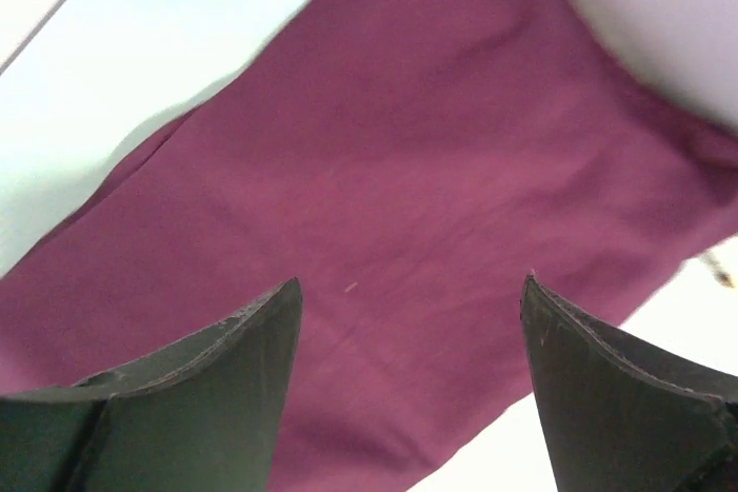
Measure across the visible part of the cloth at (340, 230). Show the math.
Physical size ≈ 29.2 cm
Opposite edges: (222, 92), (498, 414)
Size in pixels = √((498 - 222)² + (414 - 92)²) = 424 px
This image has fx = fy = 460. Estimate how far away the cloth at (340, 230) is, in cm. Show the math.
Distance from the camera = focal length × physical size / size in pixels = 460 × 29.2 / 424 = 31.7 cm
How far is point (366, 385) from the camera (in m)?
0.32
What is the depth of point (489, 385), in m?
0.32
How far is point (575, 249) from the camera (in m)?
0.30
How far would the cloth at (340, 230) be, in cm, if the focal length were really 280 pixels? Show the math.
Distance from the camera = focal length × physical size / size in pixels = 280 × 29.2 / 424 = 19.3 cm
